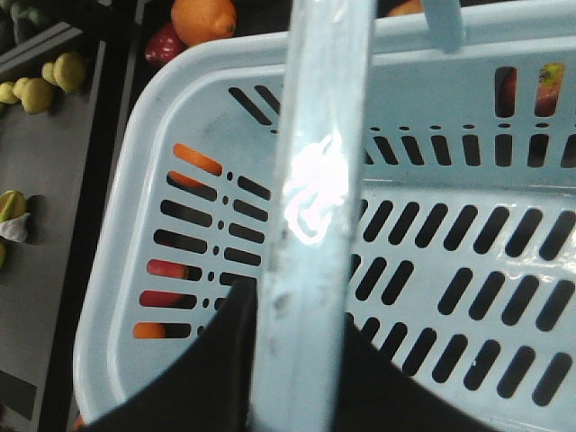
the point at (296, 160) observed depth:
7.7 cm
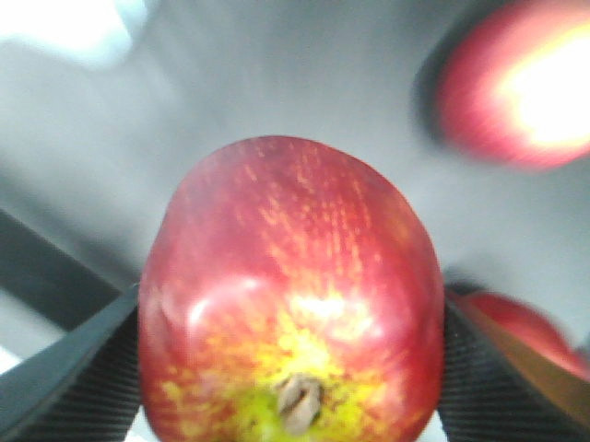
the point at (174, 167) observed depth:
26.8 cm
